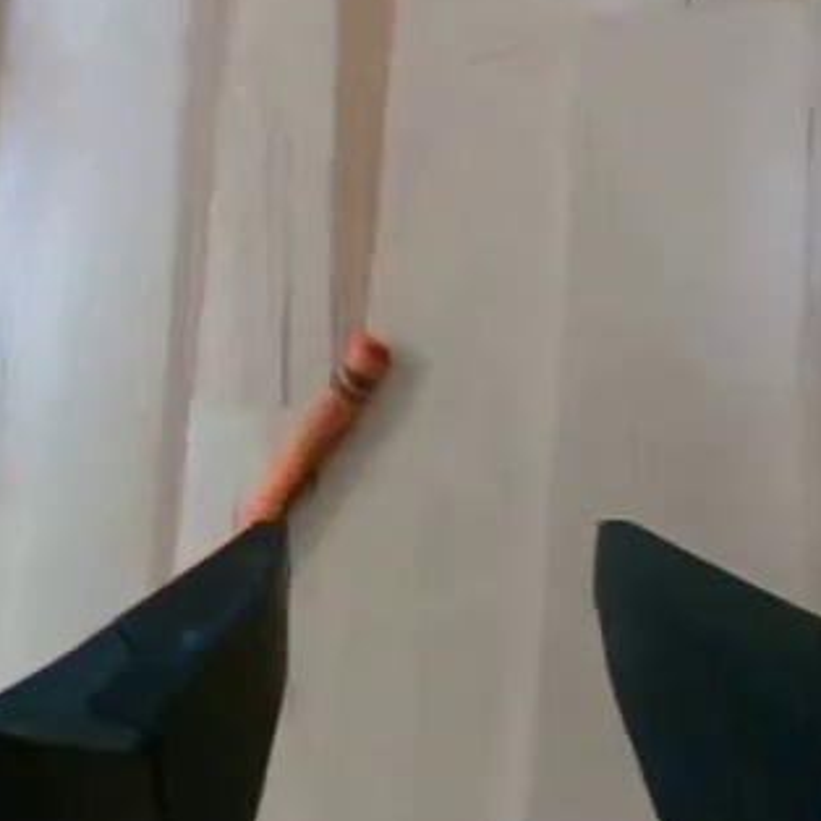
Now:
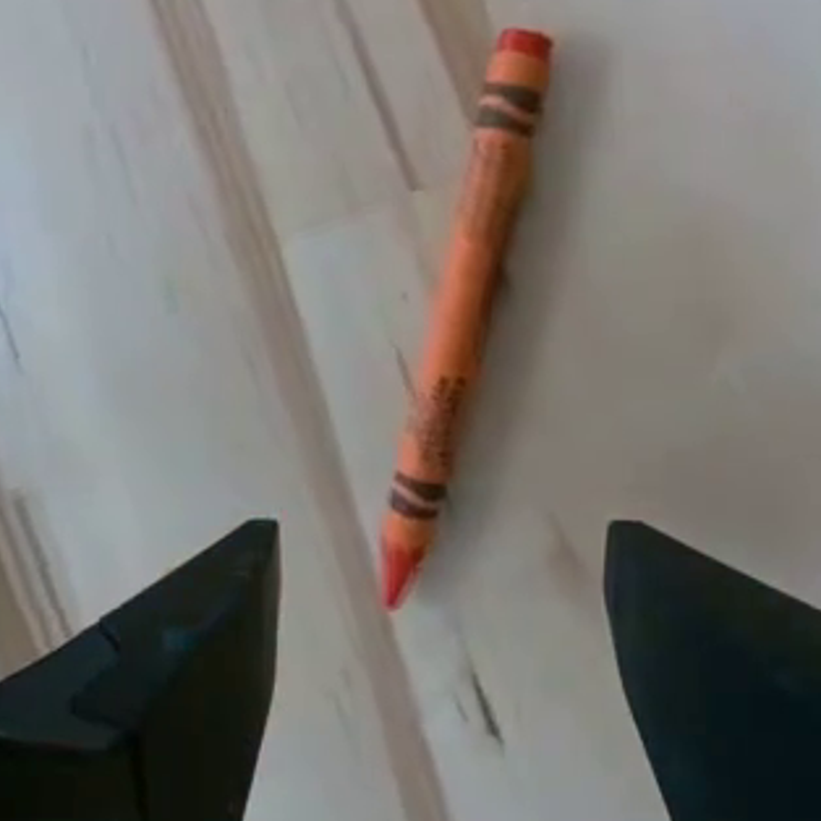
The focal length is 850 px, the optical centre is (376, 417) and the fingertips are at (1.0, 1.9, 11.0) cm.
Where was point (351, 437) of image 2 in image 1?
[185, 544]
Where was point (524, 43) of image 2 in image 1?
[370, 347]
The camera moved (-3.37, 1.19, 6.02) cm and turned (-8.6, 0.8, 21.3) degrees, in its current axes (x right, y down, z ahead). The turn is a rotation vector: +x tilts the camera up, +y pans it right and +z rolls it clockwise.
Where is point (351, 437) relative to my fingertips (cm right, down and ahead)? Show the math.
In image 1: (185, 544)
Lens distortion: small
Without the rotation = (185, 544) rotated by (8.6, -0.8, -21.3) degrees = (211, 480)
Parallax in x = 211 - 351 = -140 px
Pixels from centre = 211 - 376 = -165 px
Depth = (focal length * move right - pixels from centre * move ahead) / parallax = (850 * (-3.37) - (-165) * 6.02) / (-140) = (-2864.5 - (-993.3)) / (-140) = -1871.2 / (-140) = 13.4 cm
Right of the camera = (x - centre x) * depth / focal length = (351 - 376) * 13.4 / 850 = -0.4 cm
Down from the camera = (y - centre y) * depth / focal length = (437 - 417) * 13.4 / 850 = 0.3 cm
Offset = (right, down, depth) - fingertips = (-0.4, 0.3, 13.4) - (1.0, 1.9, 11.0) = (-1.4, -1.6, 2.4) cm
Between the fingers? no
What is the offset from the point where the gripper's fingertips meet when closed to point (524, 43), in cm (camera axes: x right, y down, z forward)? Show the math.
In image 1: (370, 347)
Lens distortion: small
Without the rotation = (370, 347) rotated by (8.6, -0.8, -21.3) degrees = (309, 228)
Parallax in x = 309 - 524 = -215 px
Pixels from centre = 309 - 376 = -67 px
Depth = (focal length * move right - pixels from centre * move ahead) / parallax = (850 * (-3.37) - (-67) * 6.02) / (-215) = (-2864.5 - (-403.34)) / (-215) = -2461.16 / (-215) = 11.4 cm
Right of the camera = (x - centre x) * depth / focal length = (524 - 376) * 11.4 / 850 = 2.0 cm
Down from the camera = (y - centre y) * depth / focal length = (43 - 417) * 11.4 / 850 = -5.0 cm
Offset = (right, down, depth) - fingertips = (2.0, -5.0, 11.4) - (1.0, 1.9, 11.0) = (1.0, -6.9, 0.4) cm
Between the fingers? no
